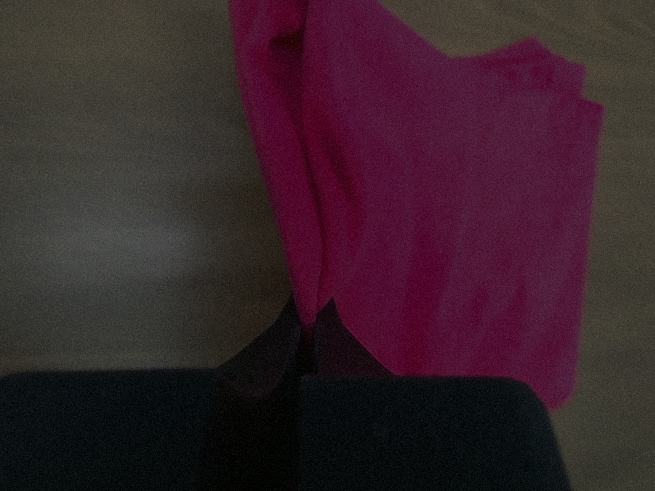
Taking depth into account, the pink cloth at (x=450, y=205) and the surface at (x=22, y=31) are 230 millimetres apart.
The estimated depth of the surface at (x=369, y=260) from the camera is 213 millimetres.
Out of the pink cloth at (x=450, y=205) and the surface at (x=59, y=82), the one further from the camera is the pink cloth at (x=450, y=205).
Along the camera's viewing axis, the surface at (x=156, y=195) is 202 millimetres out.
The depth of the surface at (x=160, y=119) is 200 millimetres.
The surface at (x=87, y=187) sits 194 millimetres from the camera.
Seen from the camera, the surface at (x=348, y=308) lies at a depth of 210 millimetres.
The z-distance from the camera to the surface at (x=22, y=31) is 184 millimetres.
